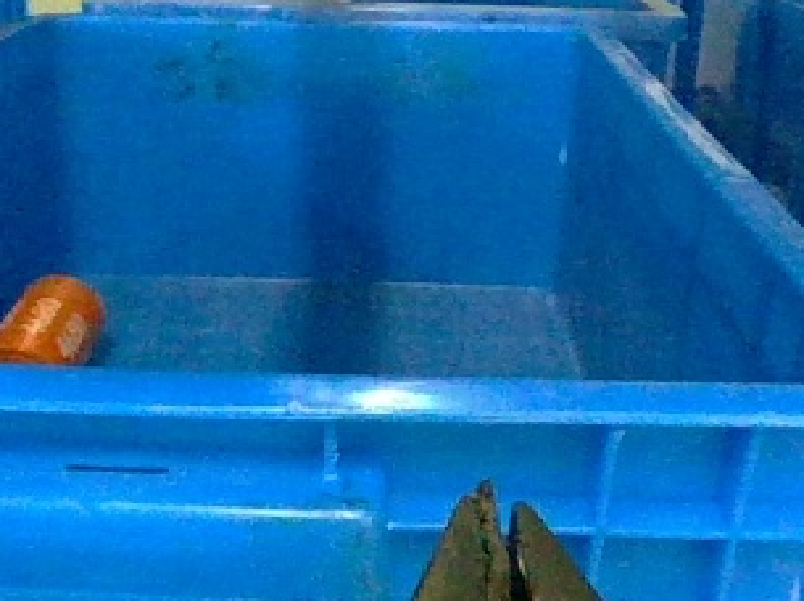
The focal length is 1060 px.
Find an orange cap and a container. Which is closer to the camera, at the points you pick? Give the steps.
Orange cap: pixel (46, 317), depth ≈ 49.6 cm
Container: pixel (299, 399), depth ≈ 19.2 cm
Comparison: 19.2 < 49.6
Closer to the camera: container
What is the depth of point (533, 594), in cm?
8.4
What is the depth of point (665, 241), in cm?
38.5
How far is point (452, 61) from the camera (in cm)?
58.3
